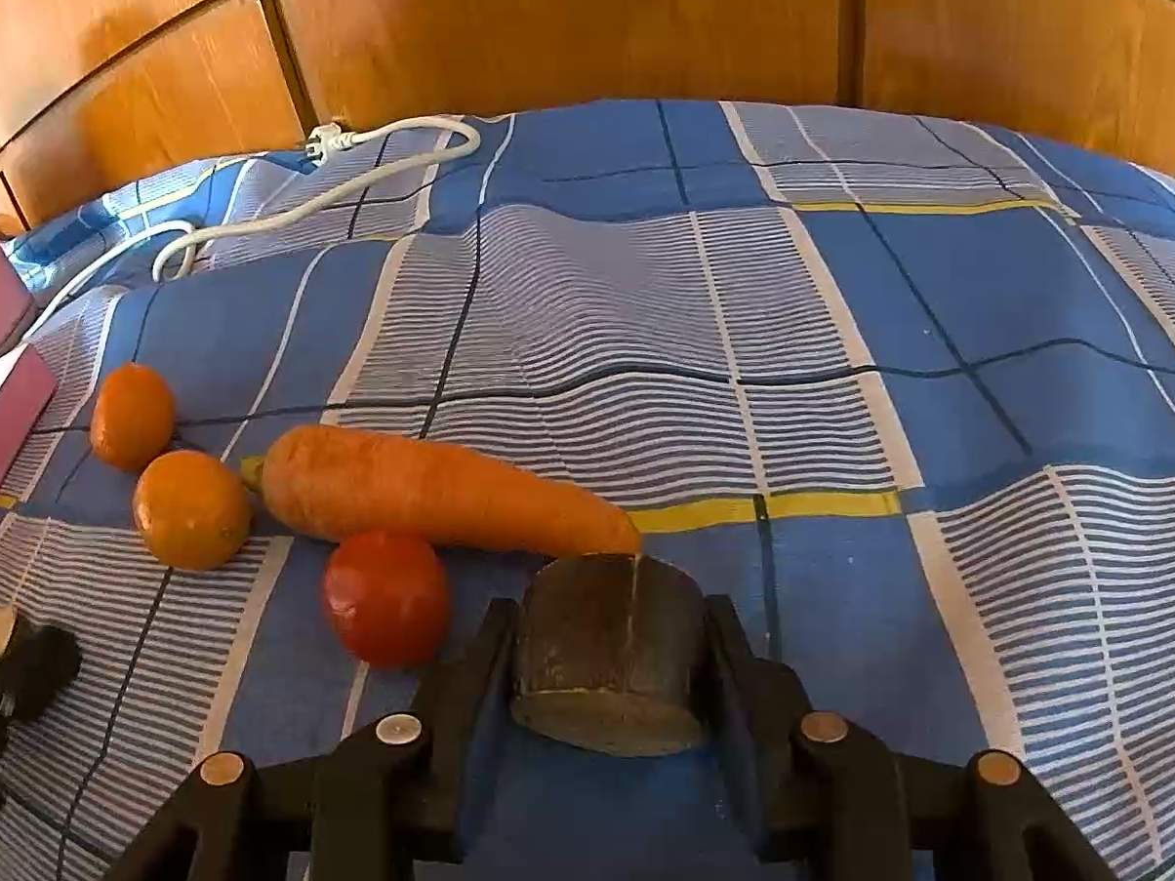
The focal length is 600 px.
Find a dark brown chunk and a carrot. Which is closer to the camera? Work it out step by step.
Dark brown chunk: at (607, 665), depth: about 8.8 cm
Carrot: at (433, 492), depth: about 12.6 cm
Comparison: 8.8 < 12.6
Closer to the camera: dark brown chunk
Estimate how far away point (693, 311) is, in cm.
19.5
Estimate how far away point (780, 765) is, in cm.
6.9
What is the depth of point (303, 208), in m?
0.267
